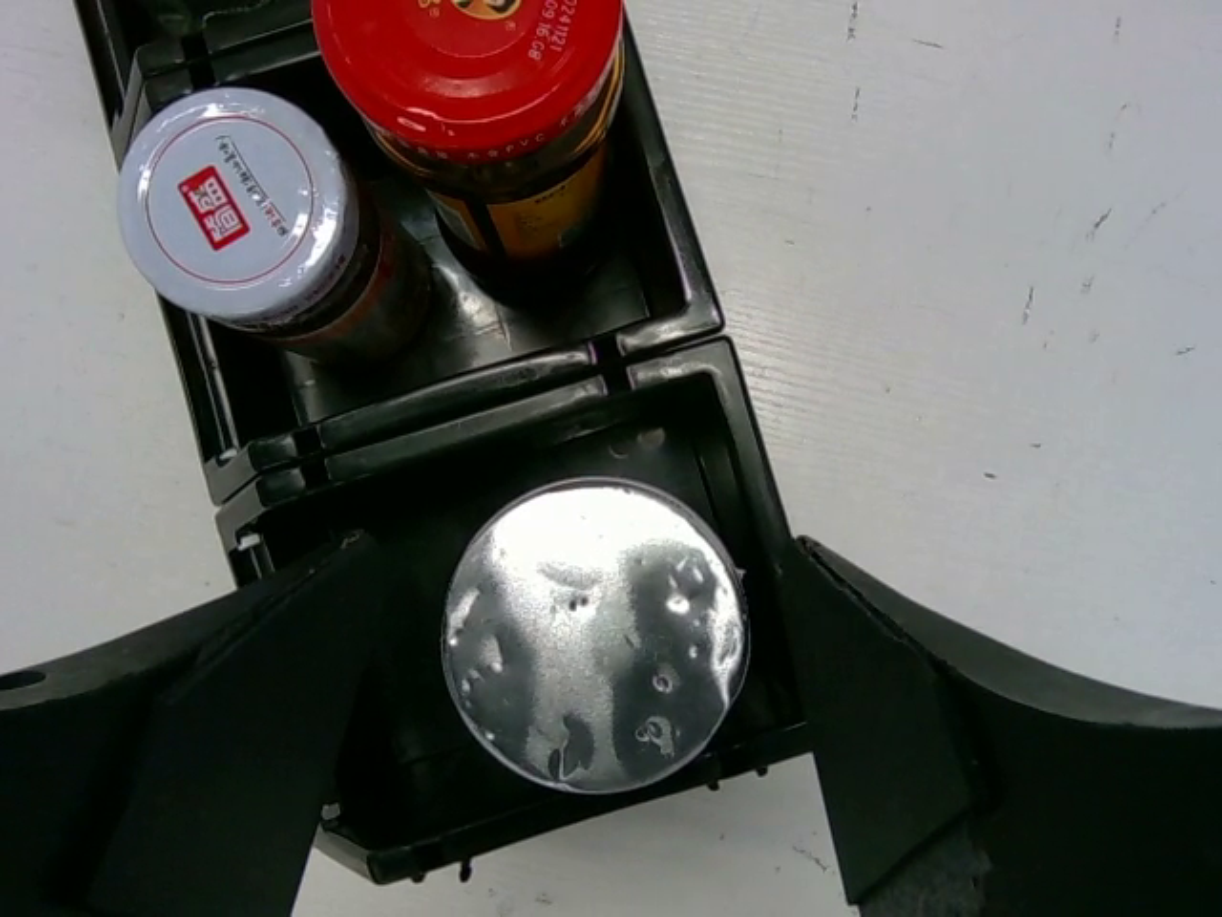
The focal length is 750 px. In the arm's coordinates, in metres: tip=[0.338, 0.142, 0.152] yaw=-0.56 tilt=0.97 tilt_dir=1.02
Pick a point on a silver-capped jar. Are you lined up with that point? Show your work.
Silver-capped jar: pixel (596, 635)
Spot straight below the gripper: (579, 552)
Gap right in the image ≈ 0.005 m
Gap up in the image ≈ -0.015 m
Image right, in the arm's axes = (cos(yaw), sin(yaw)) = (cos(-0.56), sin(-0.56)) = (0.847, -0.531)
Image up, in the arm's axes = (-sin(yaw), cos(yaw)) = (0.531, 0.847)
Move = gap right × image right + gap up × image up = 0.005 × (0.847, -0.531) + (-0.015) × (0.531, 0.847) = (-0.004, -0.015) m
Goal = tip + move = (0.338, 0.142) + (-0.004, -0.015) = (0.334, 0.127) m
Distance to move = √((-0.004)² + (-0.015)²) = 0.016 m
Lined up (within 0.02 m)? 0.016 < 0.02, so yes
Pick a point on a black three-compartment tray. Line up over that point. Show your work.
Black three-compartment tray: pixel (608, 381)
Spot straight below the gripper: (579, 552)
Gap right in the image ≈ 0.004 m
Gap up in the image ≈ 0.046 m
Image right, in the arm's axes = (cos(yaw), sin(yaw)) = (cos(-0.56), sin(-0.56)) = (0.847, -0.531)
Image up, in the arm's axes = (-sin(yaw), cos(yaw)) = (0.531, 0.847)
Move = gap right × image right + gap up × image up = 0.004 × (0.847, -0.531) + 0.046 × (0.531, 0.847) = (0.028, 0.037) m
Goal = tip + move = (0.338, 0.142) + (0.028, 0.037) = (0.366, 0.179) m
Distance to move = √(0.028² + 0.037²) = 0.046 m
Lined up to begin with (within 0.02 m)? 0.046 ≥ 0.02, so no
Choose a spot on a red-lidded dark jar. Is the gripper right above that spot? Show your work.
Red-lidded dark jar: pixel (489, 96)
Spot straight below the gripper: (579, 552)
Gap right in the image ≈ -0.020 m
Gap up in the image ≈ 0.094 m
Image right, in the arm's axes = (cos(yaw), sin(yaw)) = (cos(-0.56), sin(-0.56)) = (0.847, -0.531)
Image up, in the arm's axes = (-sin(yaw), cos(yaw)) = (0.531, 0.847)
Move = gap right × image right + gap up × image up = -0.020 × (0.847, -0.531) + 0.094 × (0.531, 0.847) = (0.033, 0.090) m
Goal = tip + move = (0.338, 0.142) + (0.033, 0.090) = (0.371, 0.232) m
Distance to move = √(0.033² + 0.090²) = 0.096 m
Lined up (within 0.02 m)? 0.096 ≥ 0.02, so no
